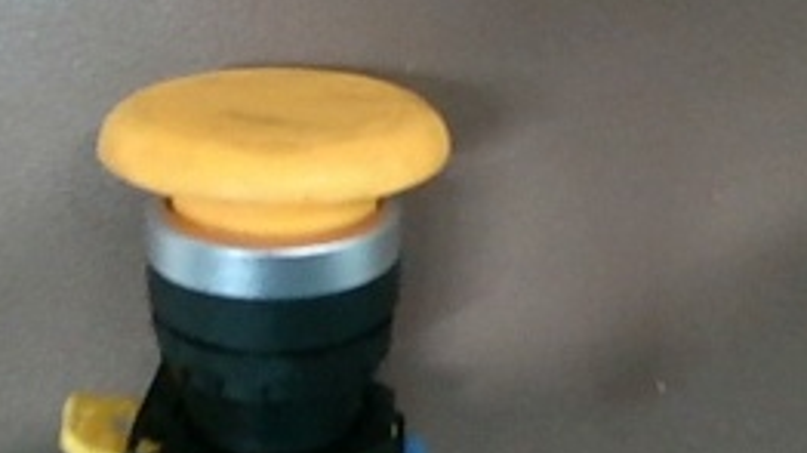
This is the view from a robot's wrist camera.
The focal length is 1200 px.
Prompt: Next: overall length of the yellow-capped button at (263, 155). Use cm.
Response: Around 3.9 cm long.

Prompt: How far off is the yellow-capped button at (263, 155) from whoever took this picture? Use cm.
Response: Roughly 12.7 cm from the viewpoint.

